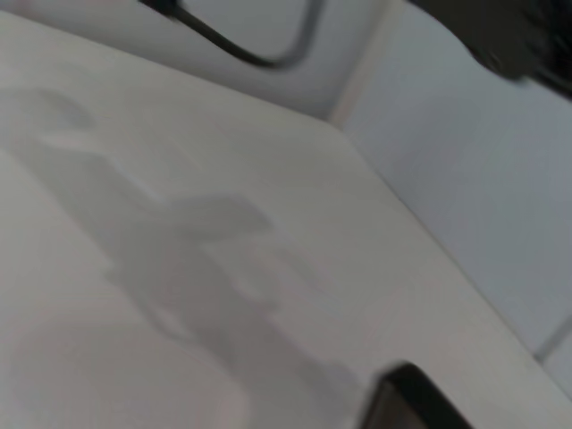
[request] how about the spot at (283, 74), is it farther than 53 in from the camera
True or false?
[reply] false
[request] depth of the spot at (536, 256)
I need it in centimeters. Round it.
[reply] 47 cm
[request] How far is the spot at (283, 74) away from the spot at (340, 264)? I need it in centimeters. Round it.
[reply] 31 cm
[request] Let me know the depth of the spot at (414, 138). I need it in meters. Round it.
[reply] 0.59 m
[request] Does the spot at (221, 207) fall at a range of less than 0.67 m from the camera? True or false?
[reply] true
